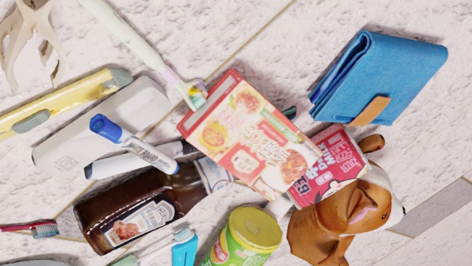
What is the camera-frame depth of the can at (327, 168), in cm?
78.2
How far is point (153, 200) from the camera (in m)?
0.70
